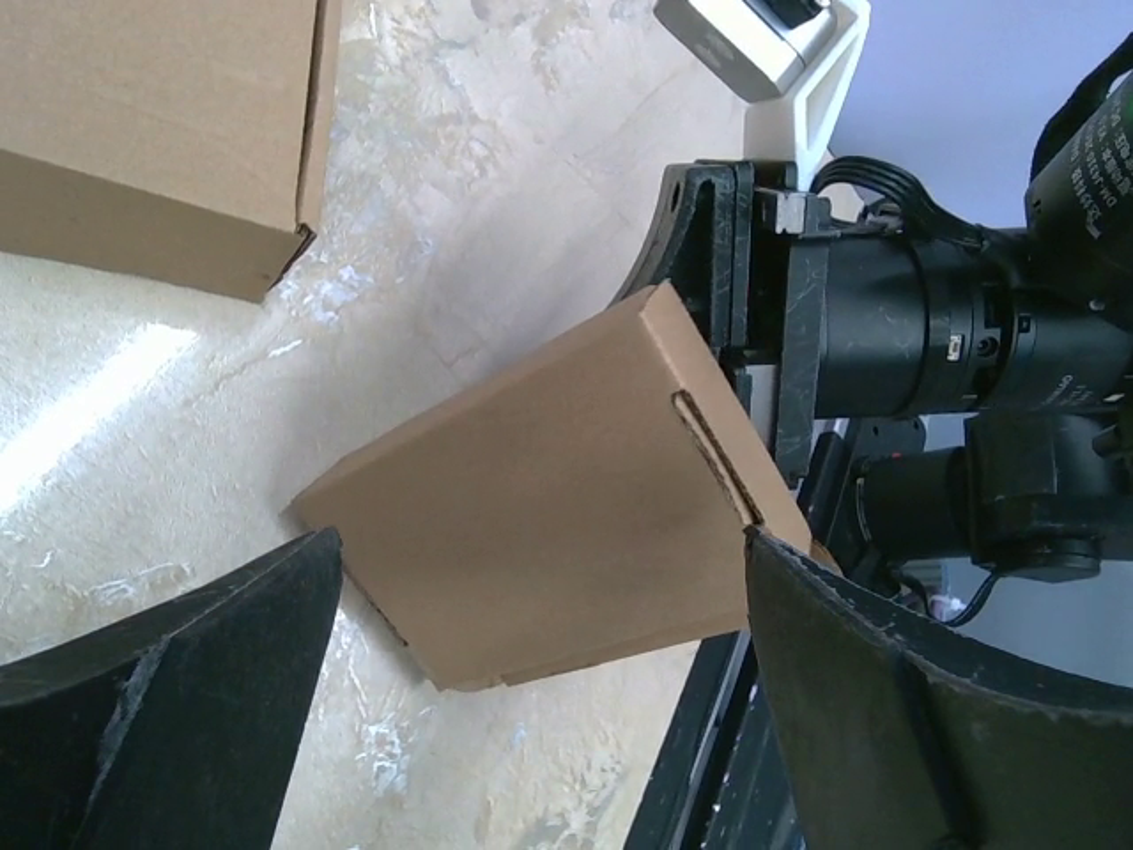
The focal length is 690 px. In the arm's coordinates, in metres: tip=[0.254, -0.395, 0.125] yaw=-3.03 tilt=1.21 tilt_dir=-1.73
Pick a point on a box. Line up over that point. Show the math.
Box: at (544, 526)
Where the gripper would land: (402, 568)
Error right in the image: about 0.019 m
Error up in the image: about 0.009 m
Image right, in the arm's axes = (cos(yaw), sin(yaw)) = (cos(-3.03), sin(-3.03)) = (-0.994, -0.111)
Image up, in the arm's axes = (-sin(yaw), cos(yaw)) = (0.111, -0.994)
Move = error right * image right + error up * image up = 0.019 * (-0.994, -0.111) + 0.009 * (0.111, -0.994) = (-0.018, -0.011) m
New position = tip + move = (0.254, -0.395) + (-0.018, -0.011) = (0.236, -0.406) m
Distance to move = sqrt((-0.018)^2 + (-0.011)^2) = 0.021 m
Lined up before moving (within 0.02 m)? 0.021 >= 0.02, so no
